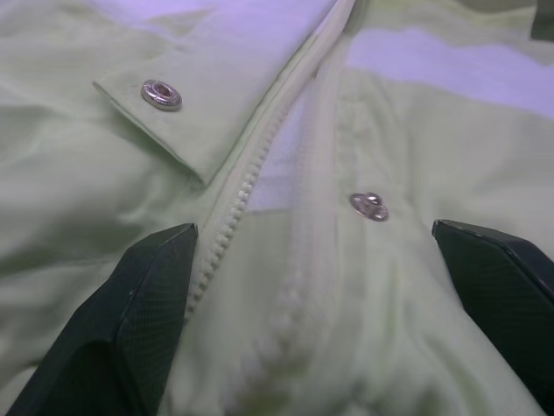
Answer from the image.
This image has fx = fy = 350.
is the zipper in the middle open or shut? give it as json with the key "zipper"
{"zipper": "open"}
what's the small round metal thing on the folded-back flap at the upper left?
a metal snap button
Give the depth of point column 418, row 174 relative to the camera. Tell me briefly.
113 mm.
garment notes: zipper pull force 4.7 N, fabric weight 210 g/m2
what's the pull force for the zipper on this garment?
the zipper's pull force is 4.7 N.
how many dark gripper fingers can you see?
two
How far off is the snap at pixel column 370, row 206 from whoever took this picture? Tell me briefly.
Estimated at 98 mm.
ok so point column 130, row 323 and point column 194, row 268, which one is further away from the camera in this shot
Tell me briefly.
Point column 194, row 268 is more distant.
